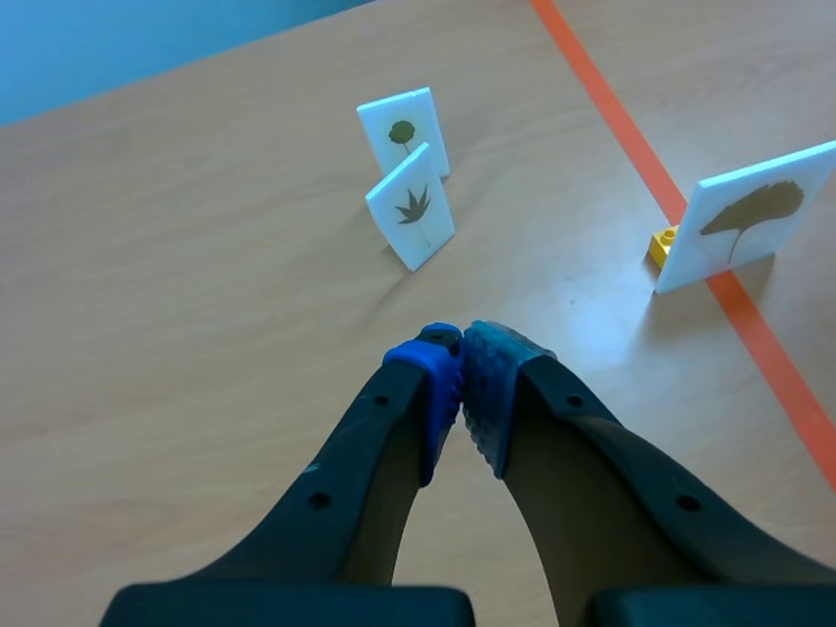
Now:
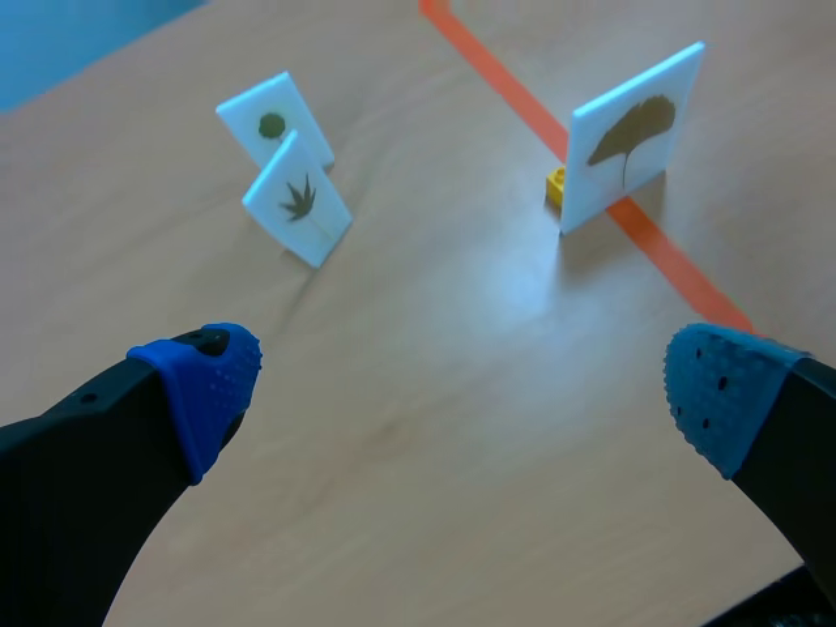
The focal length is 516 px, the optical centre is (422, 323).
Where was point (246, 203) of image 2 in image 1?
[368, 200]
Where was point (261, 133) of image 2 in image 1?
[390, 137]
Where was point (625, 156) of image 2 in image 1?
[739, 232]
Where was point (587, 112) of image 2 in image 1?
[714, 184]
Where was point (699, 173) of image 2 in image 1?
[810, 263]
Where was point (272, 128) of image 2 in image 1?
[401, 134]
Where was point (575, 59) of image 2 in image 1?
[705, 126]
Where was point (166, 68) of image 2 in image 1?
[312, 58]
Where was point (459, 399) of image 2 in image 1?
hidden
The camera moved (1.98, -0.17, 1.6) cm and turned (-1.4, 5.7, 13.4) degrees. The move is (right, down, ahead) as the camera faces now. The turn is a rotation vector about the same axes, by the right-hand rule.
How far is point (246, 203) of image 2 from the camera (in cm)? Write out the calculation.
In image 1: (368, 200)
Lens distortion: small
With the camera's turn undone = (368, 200) rotated by (1.4, -5.7, -13.4) degrees = (286, 207)
Shift in x = 286 − 246 = 40 px
Pixels from centre = 286 − 422 = -136 px
Depth = (focal length × move right − pixels from centre × move ahead) ÷ shift = (516 × 1.98 − (-136) × 1.6) ÷ 40 = (1021.68 − (-217.6)) ÷ 40 = 1239.28 ÷ 40 = 31.0 cm
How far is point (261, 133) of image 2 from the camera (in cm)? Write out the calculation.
In image 1: (390, 137)
Lens distortion: small
With the camera's turn undone = (390, 137) rotated by (1.4, -5.7, -13.4) degrees = (293, 139)
Shift in x = 293 − 261 = 32 px
Pixels from centre = 293 − 422 = -129 px
Depth = (focal length × move right − pixels from centre × move ahead) ÷ shift = (516 × 1.98 − (-129) × 1.6) ÷ 32 = (1021.68 − (-206.4)) ÷ 32 = 1228.08 ÷ 32 = 38.4 cm
